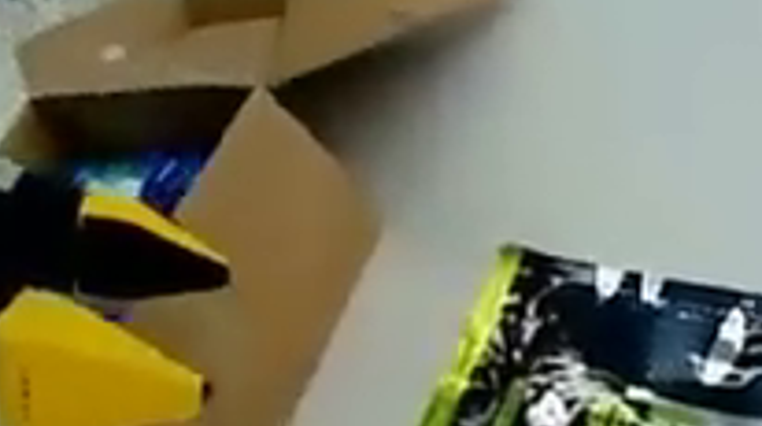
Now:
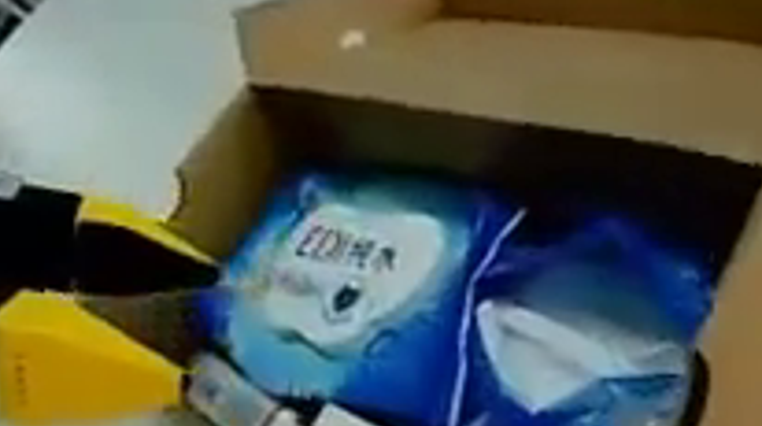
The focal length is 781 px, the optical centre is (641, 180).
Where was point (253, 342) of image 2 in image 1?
hidden
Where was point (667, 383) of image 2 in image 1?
hidden
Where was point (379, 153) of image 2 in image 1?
[109, 136]
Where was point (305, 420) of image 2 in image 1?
hidden
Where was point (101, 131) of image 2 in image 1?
out of view
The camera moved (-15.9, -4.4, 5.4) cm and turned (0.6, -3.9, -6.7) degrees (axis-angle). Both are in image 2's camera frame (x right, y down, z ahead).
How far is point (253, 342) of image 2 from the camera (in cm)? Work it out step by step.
Match in image 1: hidden, so can't triangulate
Estimated depth: about 32.2 cm
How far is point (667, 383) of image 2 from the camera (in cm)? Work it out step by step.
Match in image 1: hidden, so can't triangulate
Estimated depth: about 22.5 cm
